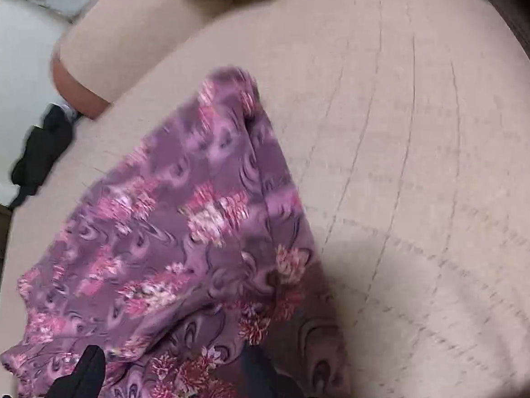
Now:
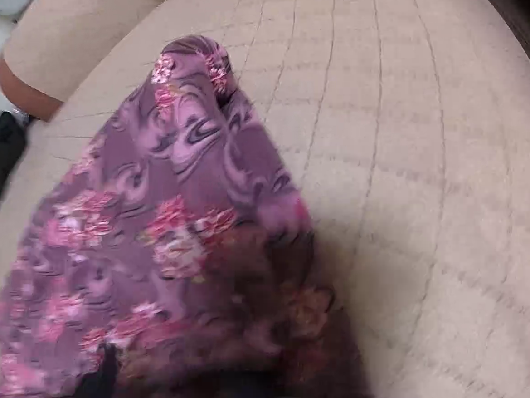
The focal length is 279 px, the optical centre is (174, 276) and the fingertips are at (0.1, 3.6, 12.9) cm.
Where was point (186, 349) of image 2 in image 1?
[204, 286]
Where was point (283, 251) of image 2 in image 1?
[278, 224]
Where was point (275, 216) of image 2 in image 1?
[277, 203]
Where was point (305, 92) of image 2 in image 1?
[313, 118]
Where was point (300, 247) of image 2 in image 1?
[291, 223]
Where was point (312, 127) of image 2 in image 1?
[313, 144]
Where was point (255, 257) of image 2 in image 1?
[256, 227]
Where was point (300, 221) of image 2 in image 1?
[294, 206]
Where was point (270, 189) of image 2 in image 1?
[276, 185]
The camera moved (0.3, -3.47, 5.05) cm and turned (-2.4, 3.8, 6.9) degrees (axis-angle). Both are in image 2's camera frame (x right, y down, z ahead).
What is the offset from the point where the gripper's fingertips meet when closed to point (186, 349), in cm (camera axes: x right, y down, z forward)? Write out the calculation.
In image 1: (204, 286)
Lens distortion: small
Without the rotation = (204, 286) rotated by (2.4, -3.8, -6.9) degrees = (186, 272)
Disparity in y = 272 − 349 = -77 px
Pixels from centre = 272 − 276 = -4 px
Depth = (focal length × move down − pixels from centre × move ahead) / disparity = (279 × (-3.47) − (-4) × 5.05) / (-77) = (-968.13 − (-20.2)) / (-77) = -947.93 / (-77) = 12.3 cm
Right of the camera = (x − centre x) × depth / focal length = (186 − 174) × 12.3 / 279 = 0.5 cm
Down from the camera = (y − centre y) × depth / focal length = (349 − 276) × 12.3 / 279 = 3.2 cm
Offset = (right, down, depth) − fingertips = (0.5, 3.2, 12.3) − (0.1, 3.6, 12.9) = (0.4, -0.4, -0.6) cm
Is that point where the fingertips would close? yes
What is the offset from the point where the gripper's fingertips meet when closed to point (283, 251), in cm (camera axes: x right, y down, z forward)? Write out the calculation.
In image 1: (278, 224)
Lens distortion: small
Without the rotation = (278, 224) rotated by (2.4, -3.8, -6.9) degrees = (251, 202)
Disparity in y = 202 − 251 = -49 px
Pixels from centre = 202 − 276 = -74 px
Depth = (focal length × move down − pixels from centre × move ahead) / disparity = (279 × (-3.47) − (-74) × 5.05) / (-49) = (-968.13 − (-373.7)) / (-49) = -594.43 / (-49) = 12.1 cm
Right of the camera ≈ 5.0 cm
Down from the camera ≈ -1.1 cm
Offset = (right, down, depth) − fingertips = (5.0, -1.1, 12.1) − (0.1, 3.6, 12.9) = (4.9, -4.7, -0.8) cm
Is that point where the fingertips would close? no
